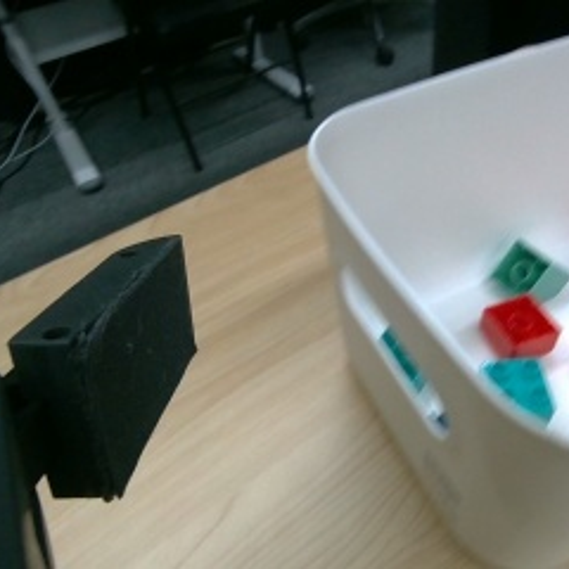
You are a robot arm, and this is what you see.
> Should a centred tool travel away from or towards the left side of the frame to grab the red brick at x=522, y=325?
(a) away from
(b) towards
(a) away from
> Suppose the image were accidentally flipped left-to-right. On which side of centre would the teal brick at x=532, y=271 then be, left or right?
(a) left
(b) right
(a) left
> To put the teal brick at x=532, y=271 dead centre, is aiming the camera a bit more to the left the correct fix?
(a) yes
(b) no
(b) no
